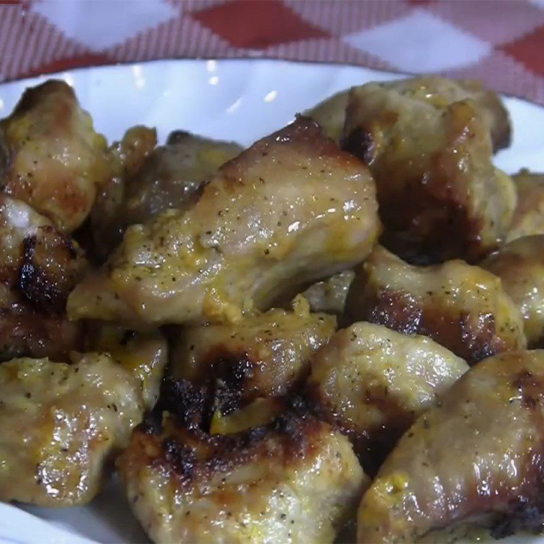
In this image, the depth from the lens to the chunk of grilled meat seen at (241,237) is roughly 241 mm.
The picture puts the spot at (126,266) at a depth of 235 mm.
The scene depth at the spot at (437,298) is 248 mm.
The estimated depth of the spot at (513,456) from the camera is 221 mm.
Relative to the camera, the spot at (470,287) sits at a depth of 248 mm.
